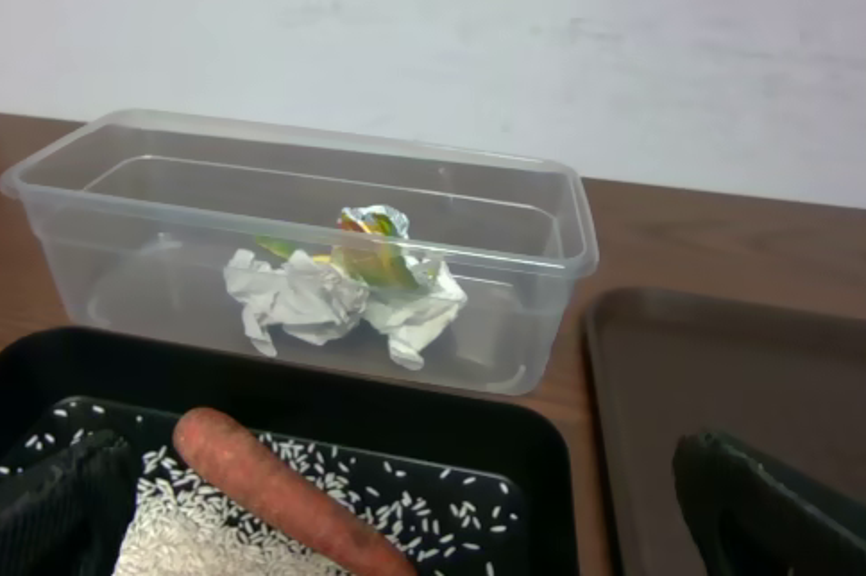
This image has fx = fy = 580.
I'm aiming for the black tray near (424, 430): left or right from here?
Right

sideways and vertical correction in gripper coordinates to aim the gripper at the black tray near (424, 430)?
Right: 0.4 in and down: 5.1 in

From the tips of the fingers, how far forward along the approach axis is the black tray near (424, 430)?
5.8 in

